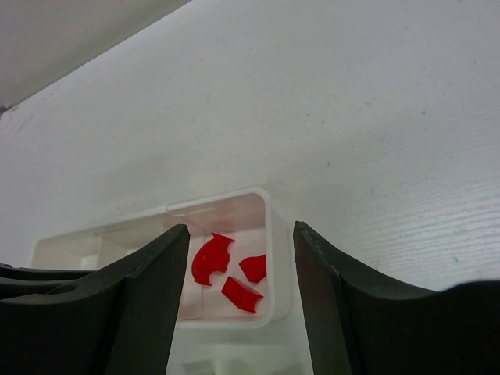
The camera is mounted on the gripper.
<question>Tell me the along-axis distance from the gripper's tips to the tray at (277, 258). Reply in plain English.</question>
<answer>The approach-axis offset between the TCP and the tray at (277, 258) is 23 millimeters.</answer>
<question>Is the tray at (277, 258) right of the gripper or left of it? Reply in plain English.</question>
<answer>In this image, the tray at (277, 258) sits on the gripper's right.</answer>
